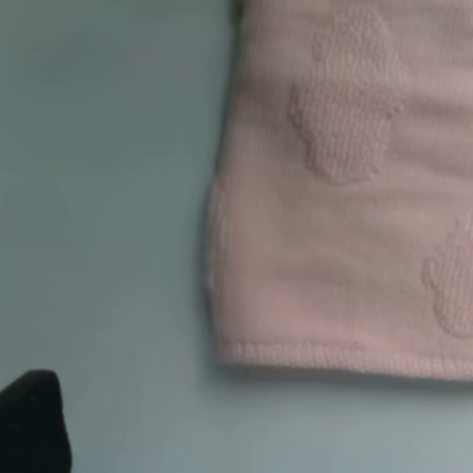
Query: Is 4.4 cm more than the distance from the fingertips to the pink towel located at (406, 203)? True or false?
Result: false
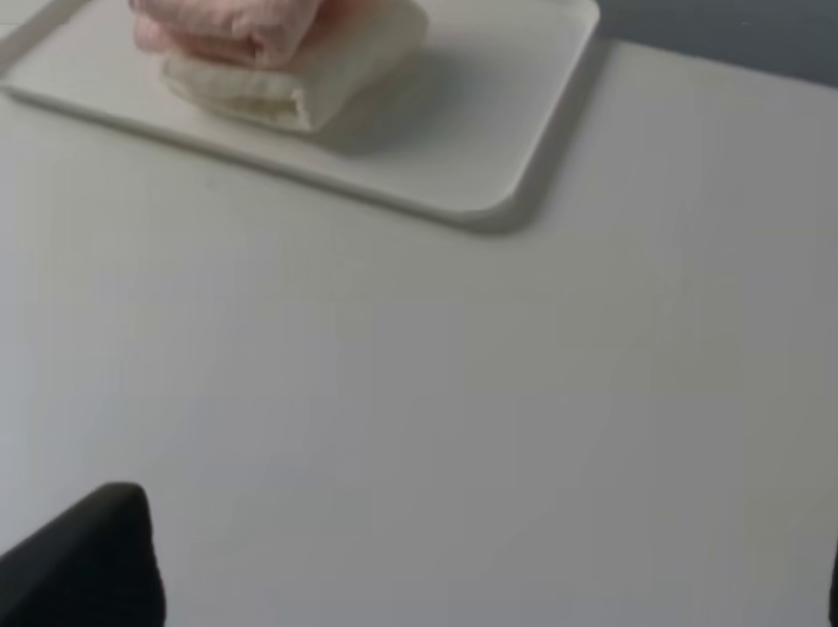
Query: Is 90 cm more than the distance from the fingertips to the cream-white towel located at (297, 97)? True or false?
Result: true
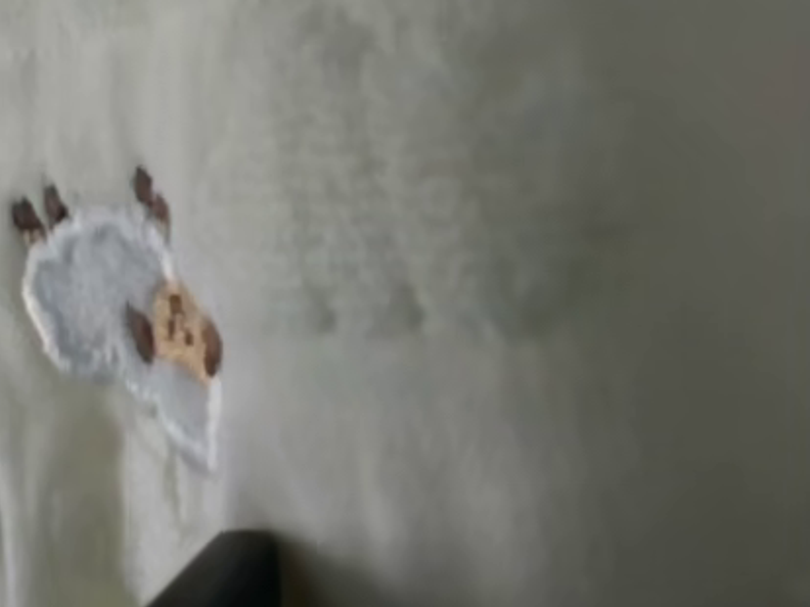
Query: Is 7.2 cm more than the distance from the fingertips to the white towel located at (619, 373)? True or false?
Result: true
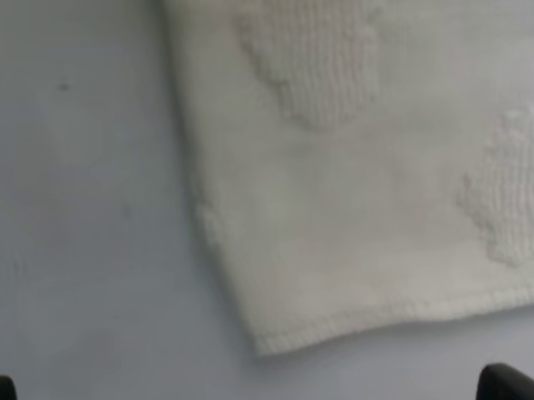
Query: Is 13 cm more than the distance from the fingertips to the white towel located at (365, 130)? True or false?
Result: true
